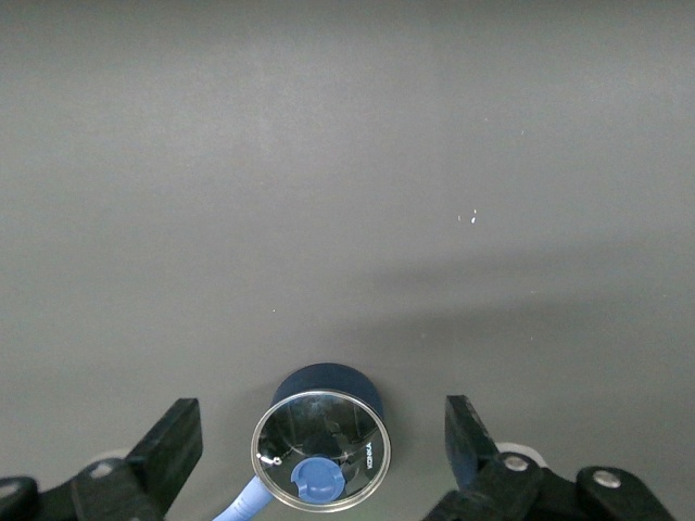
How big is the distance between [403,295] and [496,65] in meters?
0.304

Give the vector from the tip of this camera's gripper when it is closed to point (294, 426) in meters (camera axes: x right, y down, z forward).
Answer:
(-0.061, 0.143, 0.370)

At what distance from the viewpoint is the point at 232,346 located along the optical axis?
0.582m

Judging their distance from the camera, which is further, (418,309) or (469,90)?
(418,309)

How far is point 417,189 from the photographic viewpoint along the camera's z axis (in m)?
0.531

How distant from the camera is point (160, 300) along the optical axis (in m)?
0.568

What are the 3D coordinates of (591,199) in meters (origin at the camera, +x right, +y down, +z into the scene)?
(0.305, -0.084, 0.531)

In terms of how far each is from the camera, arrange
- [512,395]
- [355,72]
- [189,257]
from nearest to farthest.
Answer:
[355,72]
[189,257]
[512,395]

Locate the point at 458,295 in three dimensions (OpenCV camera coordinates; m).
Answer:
(0.144, 0.041, 0.561)

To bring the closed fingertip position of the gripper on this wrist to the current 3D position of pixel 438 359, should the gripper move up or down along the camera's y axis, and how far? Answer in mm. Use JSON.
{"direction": "down", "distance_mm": 69}

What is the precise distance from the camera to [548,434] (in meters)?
0.606

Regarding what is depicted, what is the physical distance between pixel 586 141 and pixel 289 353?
0.471m

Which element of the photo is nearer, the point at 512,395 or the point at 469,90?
the point at 469,90

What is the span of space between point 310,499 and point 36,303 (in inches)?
17.71

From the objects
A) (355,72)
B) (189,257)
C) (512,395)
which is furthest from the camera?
(512,395)

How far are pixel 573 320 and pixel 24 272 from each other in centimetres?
74.5

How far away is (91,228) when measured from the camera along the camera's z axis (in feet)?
1.794

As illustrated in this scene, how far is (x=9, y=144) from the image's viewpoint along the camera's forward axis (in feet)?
1.719

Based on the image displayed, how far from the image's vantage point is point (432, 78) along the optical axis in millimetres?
501

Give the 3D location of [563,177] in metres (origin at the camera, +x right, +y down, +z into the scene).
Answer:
(0.266, -0.110, 0.525)

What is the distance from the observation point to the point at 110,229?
1.794ft

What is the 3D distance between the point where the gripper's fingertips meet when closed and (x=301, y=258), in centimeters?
39.9

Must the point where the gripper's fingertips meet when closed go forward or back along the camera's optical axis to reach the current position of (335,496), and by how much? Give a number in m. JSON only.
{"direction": "forward", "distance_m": 0.314}

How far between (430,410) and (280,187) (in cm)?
37.4

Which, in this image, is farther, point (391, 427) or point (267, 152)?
point (391, 427)

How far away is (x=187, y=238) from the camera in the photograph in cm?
54.8

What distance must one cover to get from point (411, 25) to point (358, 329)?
0.382 meters
